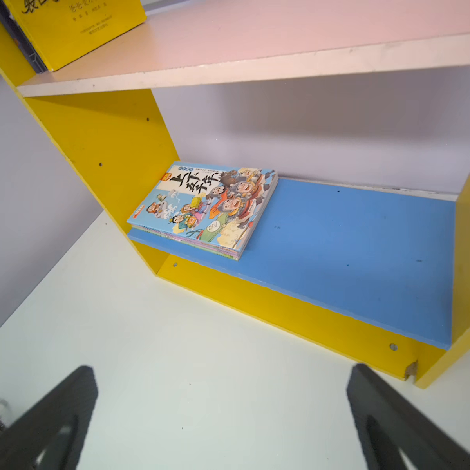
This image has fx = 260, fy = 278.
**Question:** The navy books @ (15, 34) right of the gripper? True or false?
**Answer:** False

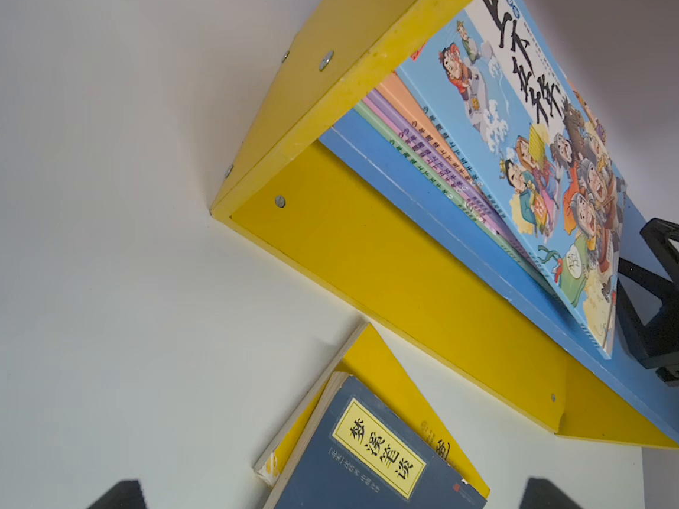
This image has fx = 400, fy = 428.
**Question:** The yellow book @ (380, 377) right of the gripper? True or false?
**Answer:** True

